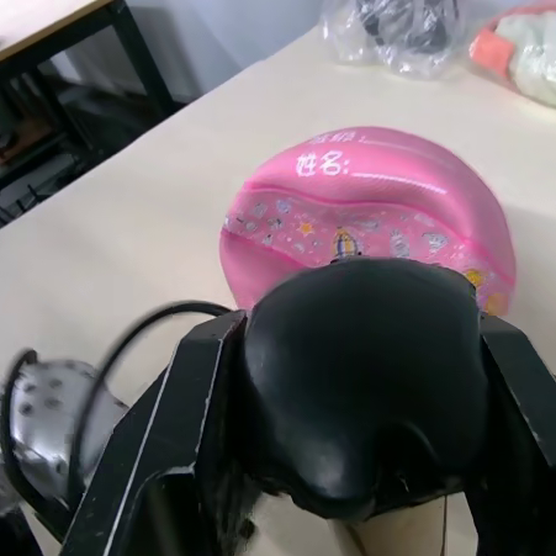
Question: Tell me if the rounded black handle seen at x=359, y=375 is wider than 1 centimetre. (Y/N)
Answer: Y

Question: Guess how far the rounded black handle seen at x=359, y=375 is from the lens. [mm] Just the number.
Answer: 63

